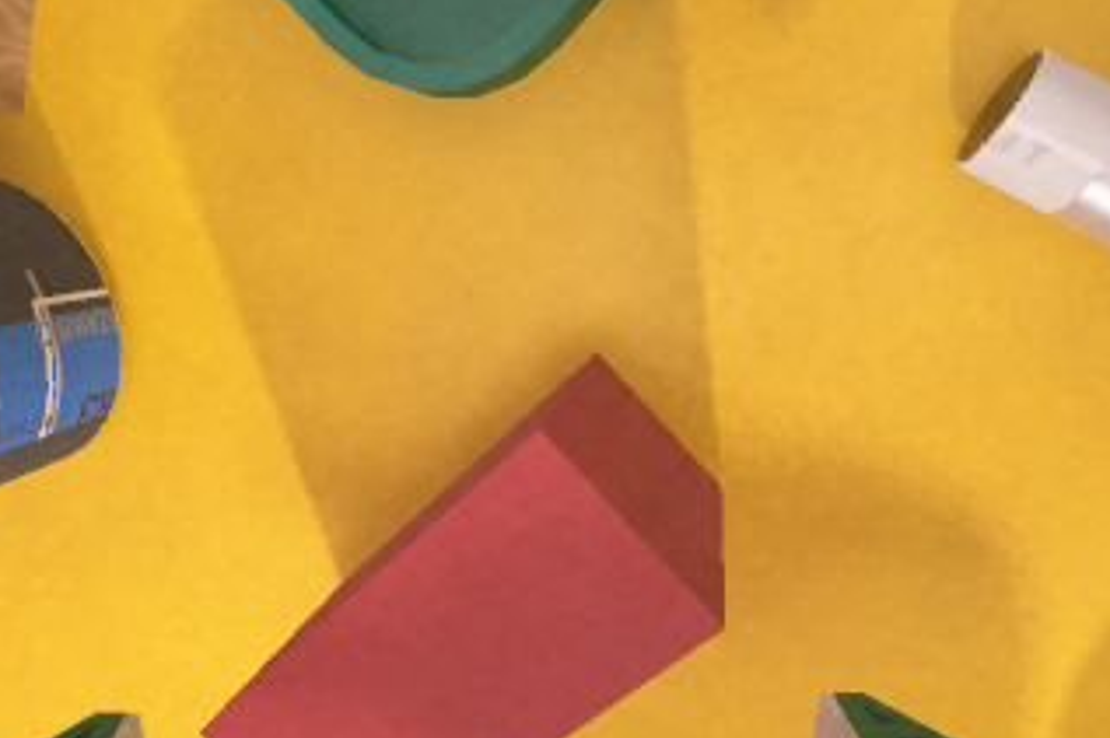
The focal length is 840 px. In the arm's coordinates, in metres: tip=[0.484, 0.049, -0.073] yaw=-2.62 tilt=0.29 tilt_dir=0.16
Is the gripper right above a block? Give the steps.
Block: pixel (488, 627)
Going straight down, the gripper lands at: (502, 690)
Error right in the picture ≈ -0.002 m
Error up in the picture ≈ 0.010 m
Picture right, in the arm's axes = (cos(yaw), sin(yaw)) = (cos(-2.62), sin(-2.62)) = (-0.867, -0.498)
Picture up, in the arm's axes = (-sin(yaw), cos(yaw)) = (0.498, -0.867)
Move = error right × picture right + error up × picture up = -0.002 × (-0.867, -0.498) + 0.010 × (0.498, -0.867) = (0.007, -0.008) m
New position = tip + move = (0.484, 0.049) + (0.007, -0.008) = (0.491, 0.041) m
Distance to move = √(0.007² + (-0.008)²) = 0.011 m
Lined up (within 0.02 m)? 0.011 < 0.02, so yes
